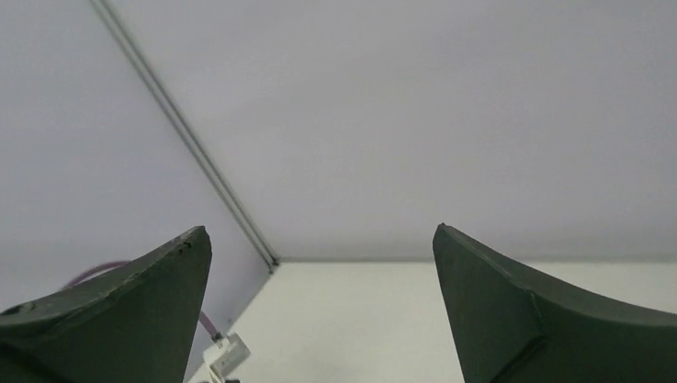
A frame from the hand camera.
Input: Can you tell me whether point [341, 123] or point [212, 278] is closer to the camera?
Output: point [341, 123]
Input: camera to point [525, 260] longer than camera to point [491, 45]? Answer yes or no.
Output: Yes
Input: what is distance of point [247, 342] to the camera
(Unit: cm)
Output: 80.9
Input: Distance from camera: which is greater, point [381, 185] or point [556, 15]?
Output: point [381, 185]
